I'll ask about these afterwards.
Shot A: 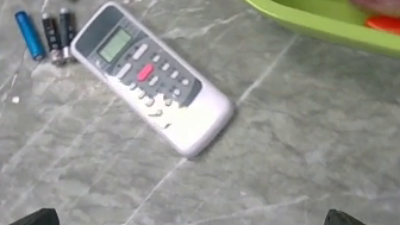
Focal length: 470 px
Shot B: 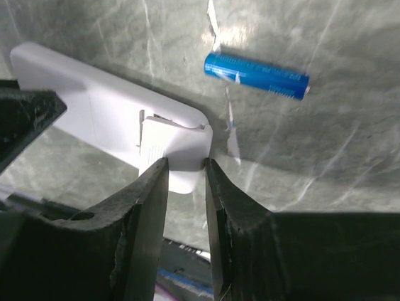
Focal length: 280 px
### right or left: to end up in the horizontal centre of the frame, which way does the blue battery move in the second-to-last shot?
right

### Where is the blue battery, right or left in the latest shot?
right

